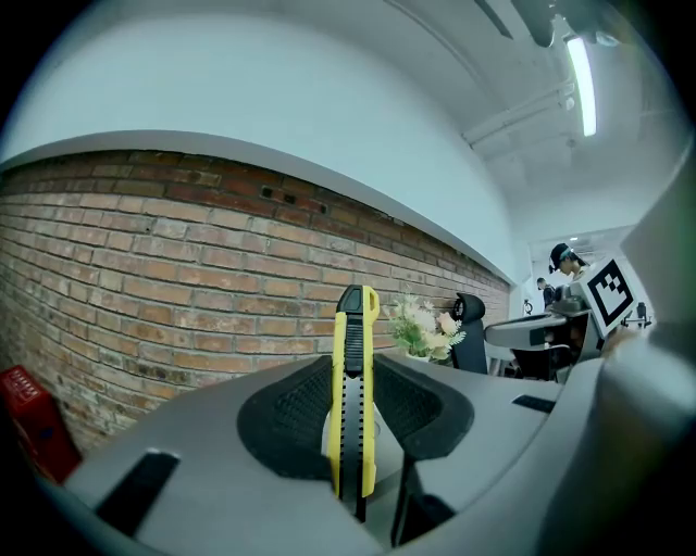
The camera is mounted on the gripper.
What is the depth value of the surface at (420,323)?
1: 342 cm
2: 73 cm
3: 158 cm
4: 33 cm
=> 4
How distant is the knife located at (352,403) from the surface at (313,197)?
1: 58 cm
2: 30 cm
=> 1
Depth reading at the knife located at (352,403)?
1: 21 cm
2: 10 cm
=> 2
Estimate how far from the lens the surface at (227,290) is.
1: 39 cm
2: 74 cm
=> 1
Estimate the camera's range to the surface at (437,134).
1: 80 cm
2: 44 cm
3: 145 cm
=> 1
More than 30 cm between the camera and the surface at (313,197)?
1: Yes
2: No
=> 1
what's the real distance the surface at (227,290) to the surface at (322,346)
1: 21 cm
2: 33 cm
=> 2
